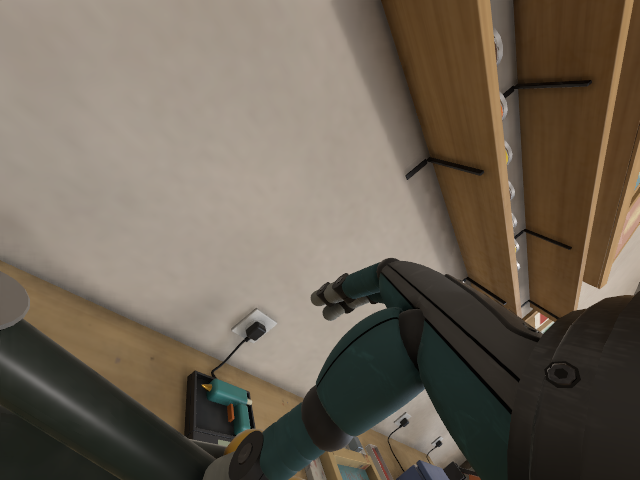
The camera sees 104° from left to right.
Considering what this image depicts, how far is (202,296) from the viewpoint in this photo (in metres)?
0.56

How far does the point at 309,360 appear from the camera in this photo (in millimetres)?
805

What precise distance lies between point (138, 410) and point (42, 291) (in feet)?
1.64

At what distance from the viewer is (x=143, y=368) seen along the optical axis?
0.46 metres

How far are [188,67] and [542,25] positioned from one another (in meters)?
0.68

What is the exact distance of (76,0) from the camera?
30.6cm

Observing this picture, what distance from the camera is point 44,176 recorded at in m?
0.37

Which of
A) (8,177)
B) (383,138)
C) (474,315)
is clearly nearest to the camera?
(474,315)

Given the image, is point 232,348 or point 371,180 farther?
point 232,348

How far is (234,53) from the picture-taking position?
38.6cm

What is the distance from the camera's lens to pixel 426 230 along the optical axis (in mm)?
737

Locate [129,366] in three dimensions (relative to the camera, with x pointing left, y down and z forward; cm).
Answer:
(33.5, 22.2, 44.2)

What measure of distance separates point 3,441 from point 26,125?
0.42 meters

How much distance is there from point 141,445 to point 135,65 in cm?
45.6

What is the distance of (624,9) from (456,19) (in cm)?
32.2

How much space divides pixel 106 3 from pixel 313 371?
0.94 meters

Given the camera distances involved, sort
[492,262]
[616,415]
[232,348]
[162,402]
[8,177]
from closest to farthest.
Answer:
[616,415] → [8,177] → [162,402] → [232,348] → [492,262]

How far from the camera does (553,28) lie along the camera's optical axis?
494 mm

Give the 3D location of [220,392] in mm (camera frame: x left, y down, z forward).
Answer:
(205, 315, 519)

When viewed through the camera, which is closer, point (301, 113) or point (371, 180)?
point (301, 113)

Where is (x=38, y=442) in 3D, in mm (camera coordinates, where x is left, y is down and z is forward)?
(125, 90, 111)

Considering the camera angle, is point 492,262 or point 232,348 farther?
point 492,262

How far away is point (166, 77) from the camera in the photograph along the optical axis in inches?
14.53
